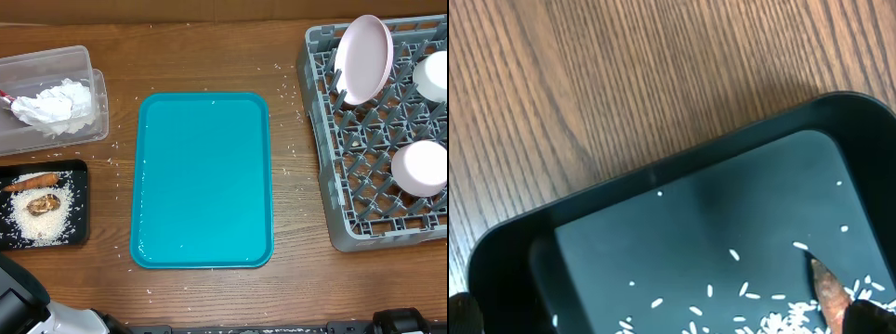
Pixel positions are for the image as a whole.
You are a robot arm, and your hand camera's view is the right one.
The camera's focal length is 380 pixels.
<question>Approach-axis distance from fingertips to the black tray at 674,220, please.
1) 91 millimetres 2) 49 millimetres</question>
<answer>1</answer>
